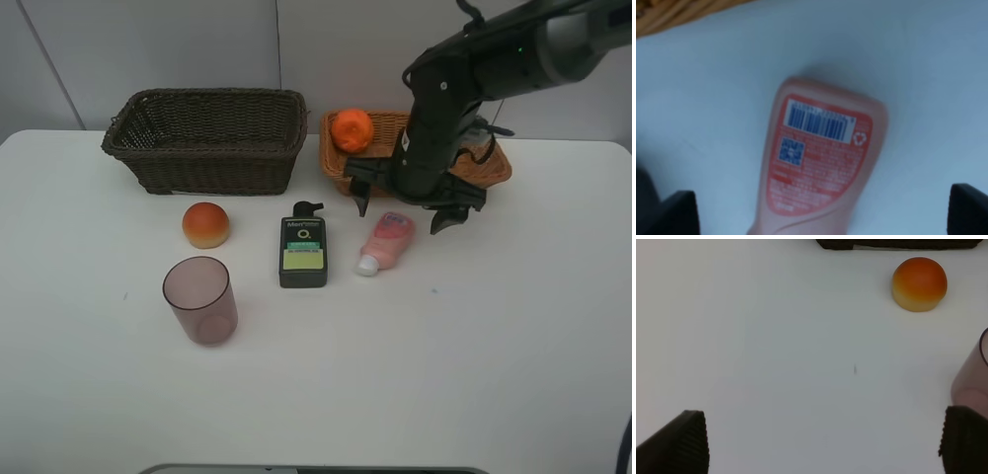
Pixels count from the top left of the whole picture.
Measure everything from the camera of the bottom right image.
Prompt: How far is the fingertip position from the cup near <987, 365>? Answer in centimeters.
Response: 22.4 cm.

